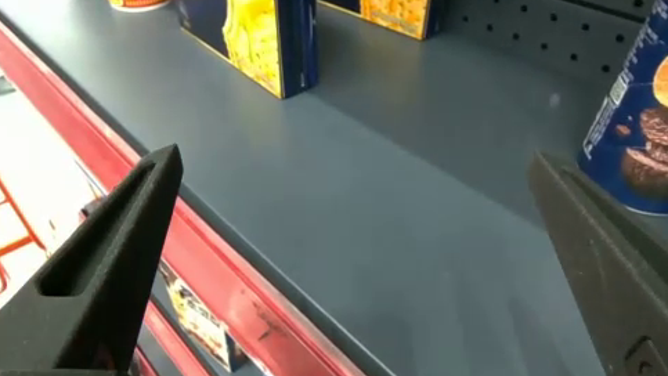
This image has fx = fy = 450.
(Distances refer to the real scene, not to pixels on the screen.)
The distance from the spot at (259, 226) to the spot at (263, 203) is 1.8 centimeters.
The straight-line distance between the spot at (118, 313) and the spot at (462, 28) is 41.0 centimeters.
Of the spot at (166, 94) and the spot at (311, 180), nearest the camera position is the spot at (311, 180).
In this image, the depth of the spot at (259, 226) is roughly 27.0 centimeters.
The spot at (118, 313) is at a depth of 8.5 centimeters.
Of the spot at (212, 111) and the spot at (263, 203), the one nearer the lens is the spot at (263, 203).
The camera is separated from the spot at (462, 28) by 42.1 centimeters.
